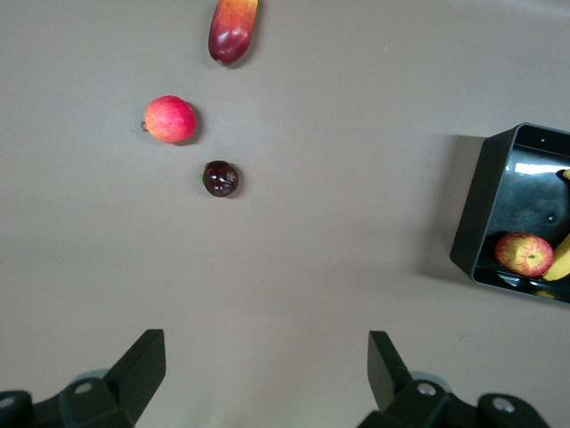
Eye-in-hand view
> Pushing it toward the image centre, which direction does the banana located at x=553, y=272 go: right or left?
left
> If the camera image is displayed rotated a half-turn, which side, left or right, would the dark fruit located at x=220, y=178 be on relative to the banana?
right
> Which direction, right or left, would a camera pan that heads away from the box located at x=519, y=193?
left
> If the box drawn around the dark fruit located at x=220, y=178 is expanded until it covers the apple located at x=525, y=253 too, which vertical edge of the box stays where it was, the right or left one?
left
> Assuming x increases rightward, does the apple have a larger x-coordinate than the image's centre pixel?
yes
